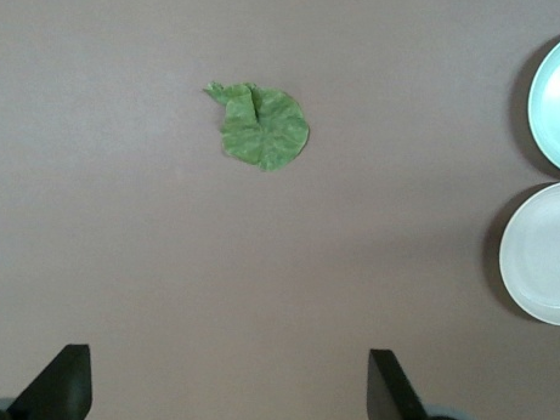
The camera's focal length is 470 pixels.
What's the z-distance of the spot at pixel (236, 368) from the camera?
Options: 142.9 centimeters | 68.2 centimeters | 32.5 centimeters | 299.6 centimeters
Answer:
68.2 centimeters
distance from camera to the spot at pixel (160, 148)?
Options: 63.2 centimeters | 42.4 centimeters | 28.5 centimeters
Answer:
63.2 centimeters
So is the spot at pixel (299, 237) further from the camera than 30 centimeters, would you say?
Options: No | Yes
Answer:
Yes
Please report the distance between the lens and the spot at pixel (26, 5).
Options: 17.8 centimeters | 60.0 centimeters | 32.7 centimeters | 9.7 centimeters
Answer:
60.0 centimeters
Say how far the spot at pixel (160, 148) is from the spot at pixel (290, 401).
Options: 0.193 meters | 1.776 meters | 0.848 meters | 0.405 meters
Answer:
0.405 meters
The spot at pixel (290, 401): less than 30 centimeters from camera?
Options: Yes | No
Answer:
No
